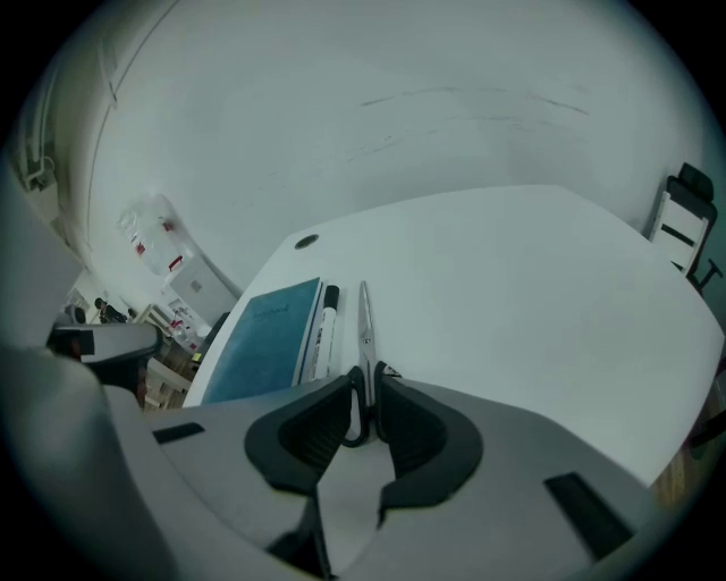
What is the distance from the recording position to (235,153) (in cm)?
47.5

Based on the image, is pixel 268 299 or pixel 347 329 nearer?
pixel 347 329

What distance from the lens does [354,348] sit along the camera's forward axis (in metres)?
0.163

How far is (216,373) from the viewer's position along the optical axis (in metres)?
0.172

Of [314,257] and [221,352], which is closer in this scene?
[221,352]

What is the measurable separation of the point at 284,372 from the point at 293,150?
2.307ft

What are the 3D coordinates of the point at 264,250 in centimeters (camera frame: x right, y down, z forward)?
(-50.7, -20.8, 79.1)

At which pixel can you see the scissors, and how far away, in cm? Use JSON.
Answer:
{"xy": [364, 322], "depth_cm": 17.8}

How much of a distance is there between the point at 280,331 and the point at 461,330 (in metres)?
0.197

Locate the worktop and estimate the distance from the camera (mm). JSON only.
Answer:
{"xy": [512, 272], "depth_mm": 166}

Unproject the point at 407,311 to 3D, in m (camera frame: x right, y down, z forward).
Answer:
(0.046, 0.022, 0.177)

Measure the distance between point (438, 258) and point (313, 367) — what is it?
0.202 m

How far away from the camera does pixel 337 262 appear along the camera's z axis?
292 millimetres

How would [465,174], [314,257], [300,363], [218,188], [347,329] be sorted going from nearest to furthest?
[300,363]
[347,329]
[314,257]
[465,174]
[218,188]

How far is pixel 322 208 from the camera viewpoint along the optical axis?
2.102ft

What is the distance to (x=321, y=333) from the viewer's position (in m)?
0.168

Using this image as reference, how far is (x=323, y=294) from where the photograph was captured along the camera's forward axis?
235 millimetres

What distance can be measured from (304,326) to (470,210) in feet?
1.214

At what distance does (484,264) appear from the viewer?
18.8 centimetres
